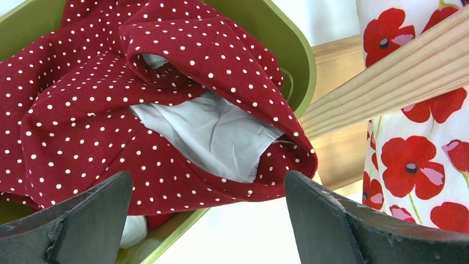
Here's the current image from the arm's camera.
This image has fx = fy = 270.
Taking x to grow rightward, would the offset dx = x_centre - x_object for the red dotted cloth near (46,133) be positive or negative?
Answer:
Positive
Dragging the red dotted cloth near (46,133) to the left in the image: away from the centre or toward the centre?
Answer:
Away from the centre
